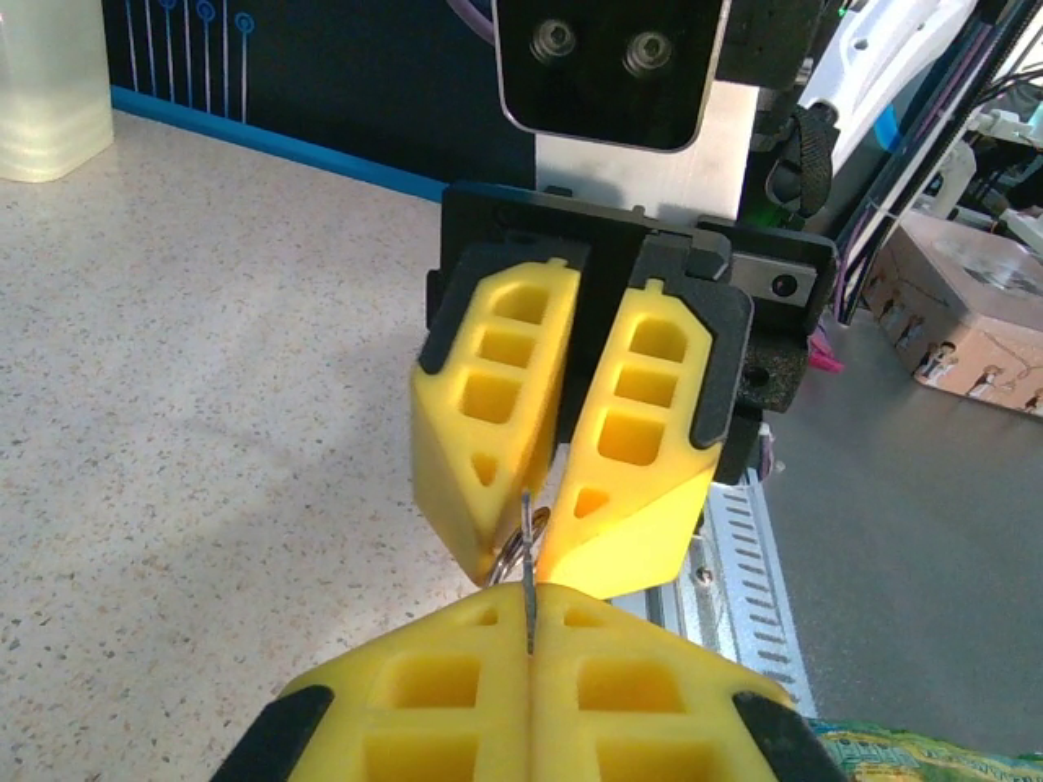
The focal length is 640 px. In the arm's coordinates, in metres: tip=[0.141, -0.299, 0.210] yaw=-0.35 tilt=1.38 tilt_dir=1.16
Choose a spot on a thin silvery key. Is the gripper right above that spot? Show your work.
Thin silvery key: pixel (528, 600)
Where the gripper would land: below the image
Gap right in the image ≈ -0.003 m
Gap up in the image ≈ -0.003 m
Image right, in the arm's axes = (cos(yaw), sin(yaw)) = (cos(-0.35), sin(-0.35)) = (0.939, -0.343)
Image up, in the arm's axes = (-sin(yaw), cos(yaw)) = (0.343, 0.939)
Move = gap right × image right + gap up × image up = -0.003 × (0.939, -0.343) + (-0.003) × (0.343, 0.939) = (-0.004, -0.002) m
Target = tip + move = (0.141, -0.299) + (-0.004, -0.002) = (0.137, -0.301) m
Length of the move = √((-0.004)² + (-0.002)²) = 0.004 m
Lined up (within 0.02 m)? 0.004 < 0.02, so yes
